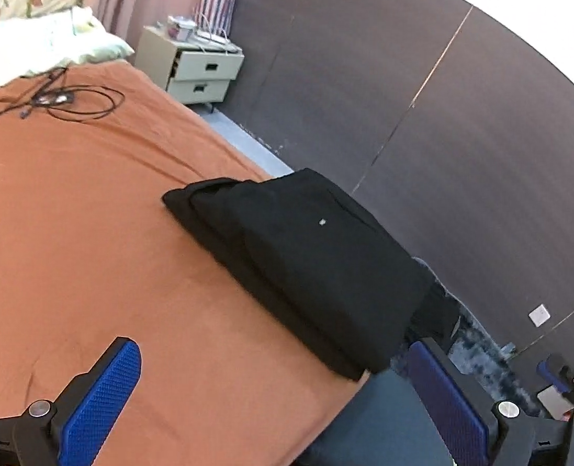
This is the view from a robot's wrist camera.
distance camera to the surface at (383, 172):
137 centimetres
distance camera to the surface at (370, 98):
128 centimetres
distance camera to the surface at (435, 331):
110 centimetres
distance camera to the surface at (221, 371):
36 centimetres
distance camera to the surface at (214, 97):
154 centimetres
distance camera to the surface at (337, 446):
49 centimetres
